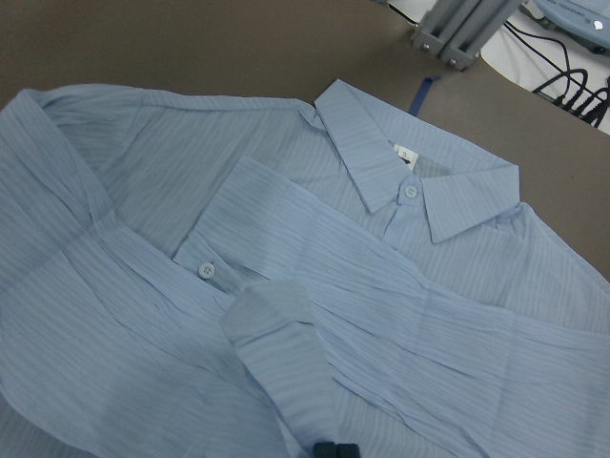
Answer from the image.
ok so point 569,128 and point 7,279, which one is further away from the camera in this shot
Point 569,128.

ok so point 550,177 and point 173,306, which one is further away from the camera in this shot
Point 550,177.

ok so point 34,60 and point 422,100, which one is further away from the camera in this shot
Point 422,100.

